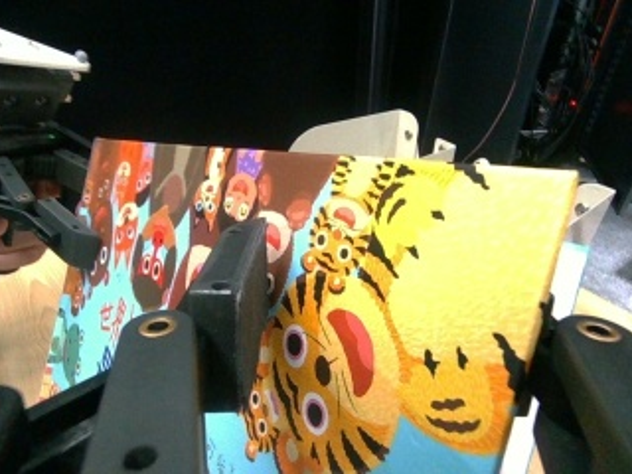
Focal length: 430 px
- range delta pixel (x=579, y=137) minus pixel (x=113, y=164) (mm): 1660
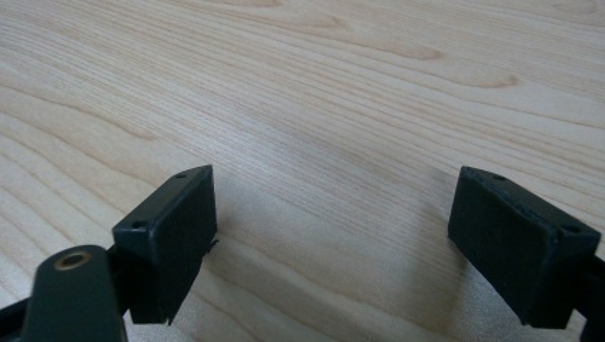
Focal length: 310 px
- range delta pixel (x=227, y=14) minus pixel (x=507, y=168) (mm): 42
